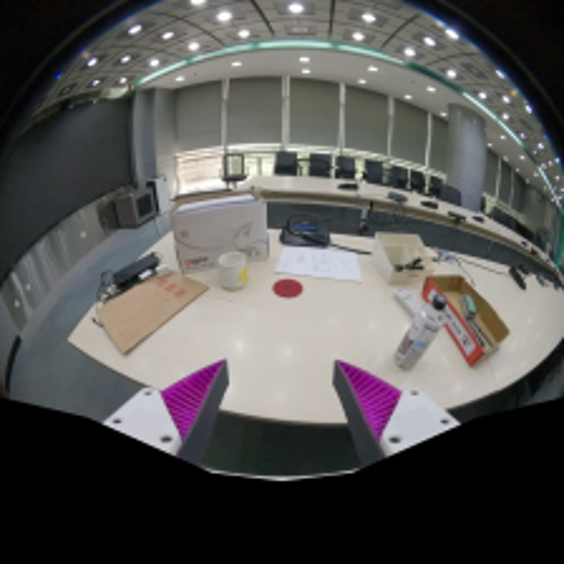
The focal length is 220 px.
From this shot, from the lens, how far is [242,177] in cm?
435.7

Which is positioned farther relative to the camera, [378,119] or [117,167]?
[378,119]

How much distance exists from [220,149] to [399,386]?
5.61 metres

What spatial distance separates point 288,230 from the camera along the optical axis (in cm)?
94.4

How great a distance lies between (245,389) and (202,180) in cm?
561.1

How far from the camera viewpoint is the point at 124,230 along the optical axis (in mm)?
3434

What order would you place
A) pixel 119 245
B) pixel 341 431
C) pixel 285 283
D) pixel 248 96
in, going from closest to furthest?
1. pixel 285 283
2. pixel 341 431
3. pixel 119 245
4. pixel 248 96

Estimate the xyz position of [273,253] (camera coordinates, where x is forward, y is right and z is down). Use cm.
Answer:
(85.6, -4.0, -10.9)

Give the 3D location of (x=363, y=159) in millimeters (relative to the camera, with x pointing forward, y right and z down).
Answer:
(4728, 2051, -3086)

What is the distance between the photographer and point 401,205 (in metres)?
1.76

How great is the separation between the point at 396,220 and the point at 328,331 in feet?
7.87

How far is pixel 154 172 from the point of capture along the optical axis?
11.958 feet

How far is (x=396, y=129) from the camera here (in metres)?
4.16

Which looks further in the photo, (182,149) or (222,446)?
(182,149)

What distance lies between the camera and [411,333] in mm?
389

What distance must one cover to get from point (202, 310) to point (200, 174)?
5355 mm

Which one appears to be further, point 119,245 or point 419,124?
point 419,124

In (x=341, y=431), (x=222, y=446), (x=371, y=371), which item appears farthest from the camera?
(x=341, y=431)

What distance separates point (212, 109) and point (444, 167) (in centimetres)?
667.2

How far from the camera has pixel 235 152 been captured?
14.982 ft

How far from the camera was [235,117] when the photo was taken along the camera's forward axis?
4.04 metres

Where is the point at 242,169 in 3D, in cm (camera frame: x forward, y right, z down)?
(446.1, -91.2, -249.9)

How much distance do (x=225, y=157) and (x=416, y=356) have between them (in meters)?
5.11
